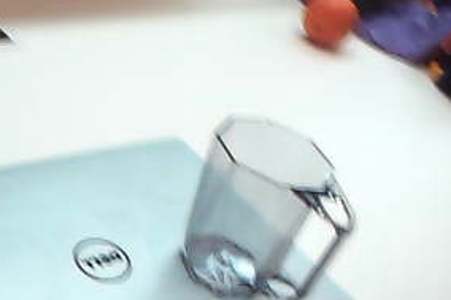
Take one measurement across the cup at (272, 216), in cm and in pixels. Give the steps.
True span ≈ 11.5 cm
Endpoints: (252, 294), (295, 131)
Span in pixels = √((295 − 252)² + (294 − 131)²) = 169 px
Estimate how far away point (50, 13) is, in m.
0.869
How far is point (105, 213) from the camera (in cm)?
53.3
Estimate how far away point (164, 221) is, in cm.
54.4
